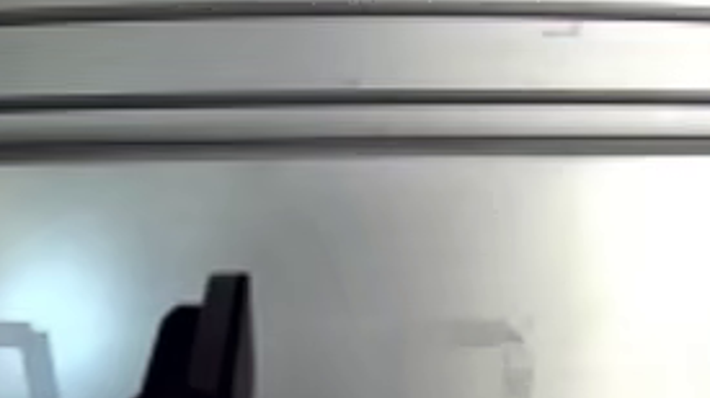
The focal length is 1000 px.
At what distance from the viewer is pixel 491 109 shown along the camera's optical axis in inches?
21.53

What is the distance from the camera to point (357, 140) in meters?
0.549

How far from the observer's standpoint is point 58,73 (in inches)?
20.49

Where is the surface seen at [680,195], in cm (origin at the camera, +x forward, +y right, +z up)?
(57.0, 19.4, 0.2)

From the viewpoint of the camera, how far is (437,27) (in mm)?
523

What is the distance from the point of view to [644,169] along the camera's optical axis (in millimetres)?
560

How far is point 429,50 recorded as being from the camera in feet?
1.735

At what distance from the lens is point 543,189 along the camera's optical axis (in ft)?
1.844

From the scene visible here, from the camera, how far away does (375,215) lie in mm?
561

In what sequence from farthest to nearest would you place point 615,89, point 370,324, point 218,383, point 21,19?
point 370,324 > point 615,89 > point 21,19 > point 218,383

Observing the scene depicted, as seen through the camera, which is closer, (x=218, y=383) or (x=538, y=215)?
(x=218, y=383)

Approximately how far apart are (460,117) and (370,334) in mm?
145

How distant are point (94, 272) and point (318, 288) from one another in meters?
0.132

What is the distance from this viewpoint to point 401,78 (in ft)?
1.754

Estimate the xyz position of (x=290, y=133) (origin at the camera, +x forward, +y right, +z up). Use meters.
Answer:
(0.546, -0.036, 0.036)

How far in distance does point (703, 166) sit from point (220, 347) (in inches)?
18.93

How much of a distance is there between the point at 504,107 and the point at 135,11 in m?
0.208

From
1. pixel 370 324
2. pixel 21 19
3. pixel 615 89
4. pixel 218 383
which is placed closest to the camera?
pixel 218 383

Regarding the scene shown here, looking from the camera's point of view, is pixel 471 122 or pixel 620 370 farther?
pixel 620 370

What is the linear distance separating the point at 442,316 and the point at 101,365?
0.692 ft

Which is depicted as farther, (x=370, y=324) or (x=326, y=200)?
(x=370, y=324)

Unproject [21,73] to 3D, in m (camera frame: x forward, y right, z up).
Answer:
(0.519, -0.182, 0.068)

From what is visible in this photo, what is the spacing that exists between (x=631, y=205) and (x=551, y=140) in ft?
0.214
